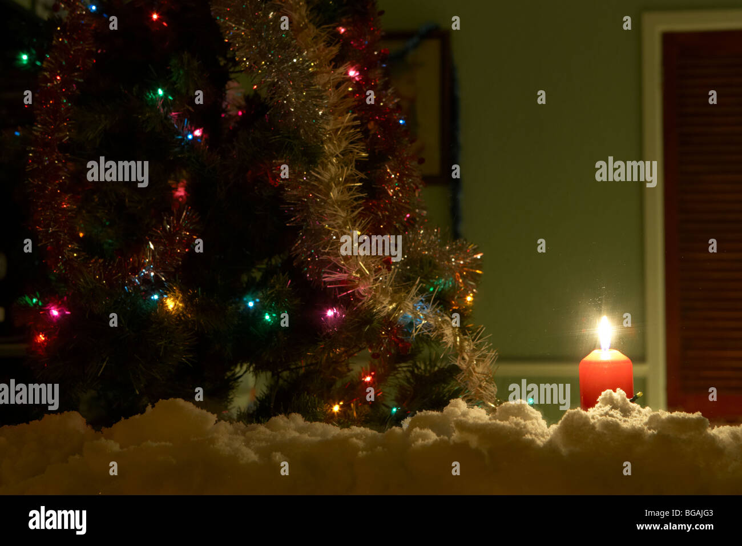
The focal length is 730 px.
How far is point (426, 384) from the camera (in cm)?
103.4
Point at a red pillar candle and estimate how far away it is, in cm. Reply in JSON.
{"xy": [604, 370], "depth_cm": 91.3}
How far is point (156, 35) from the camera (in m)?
0.988
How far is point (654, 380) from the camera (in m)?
1.324
